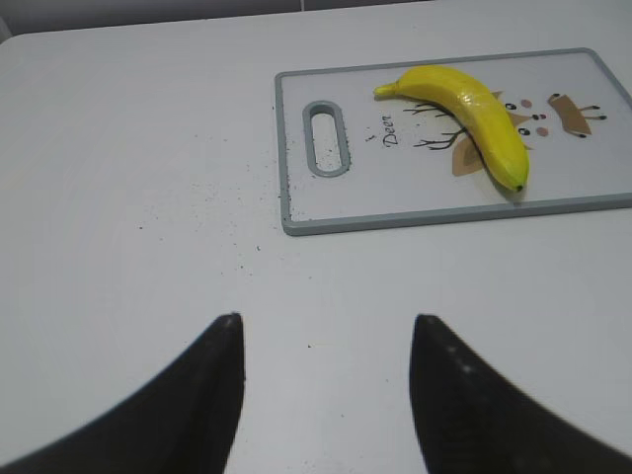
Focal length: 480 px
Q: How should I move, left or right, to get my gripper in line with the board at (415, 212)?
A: right
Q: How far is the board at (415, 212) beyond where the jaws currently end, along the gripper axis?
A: 29.3 centimetres
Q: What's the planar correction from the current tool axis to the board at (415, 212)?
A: right by 7.9 centimetres / down by 6.5 centimetres
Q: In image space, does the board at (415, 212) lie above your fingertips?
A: yes
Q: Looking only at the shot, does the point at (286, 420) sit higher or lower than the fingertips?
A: lower
